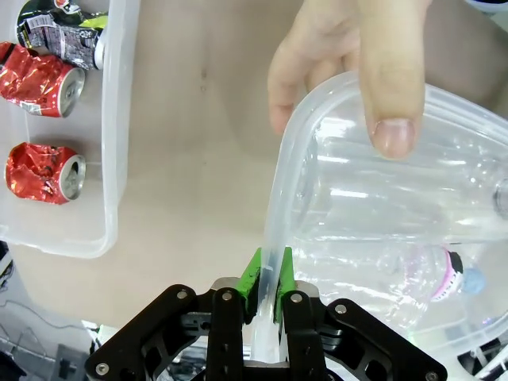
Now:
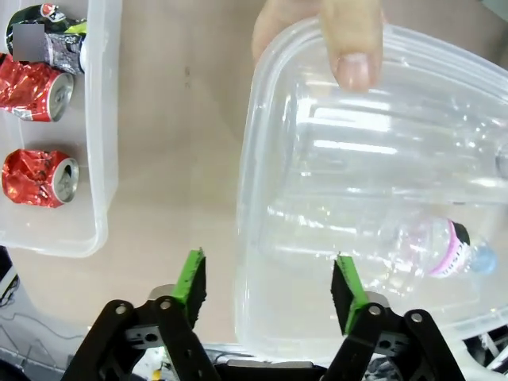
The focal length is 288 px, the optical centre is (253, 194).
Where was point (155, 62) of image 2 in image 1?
[172, 62]
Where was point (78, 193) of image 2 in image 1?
[84, 191]
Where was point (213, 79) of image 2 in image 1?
[230, 84]
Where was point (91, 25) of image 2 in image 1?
[112, 25]
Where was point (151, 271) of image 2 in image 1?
[154, 270]
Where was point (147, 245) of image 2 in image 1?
[151, 245]
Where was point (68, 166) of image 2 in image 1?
[76, 163]
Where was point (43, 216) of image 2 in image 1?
[48, 212]
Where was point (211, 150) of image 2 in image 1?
[223, 154]
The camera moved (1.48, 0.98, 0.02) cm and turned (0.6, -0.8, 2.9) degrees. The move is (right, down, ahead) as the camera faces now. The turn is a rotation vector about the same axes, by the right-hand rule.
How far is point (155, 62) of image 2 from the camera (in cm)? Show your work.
Match in image 1: (172, 62)
Lens distortion: too large to triangulate
Depth: about 25.2 cm
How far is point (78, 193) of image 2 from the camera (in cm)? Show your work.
Match in image 1: (84, 191)
Lens distortion: too large to triangulate
Depth: about 30.7 cm
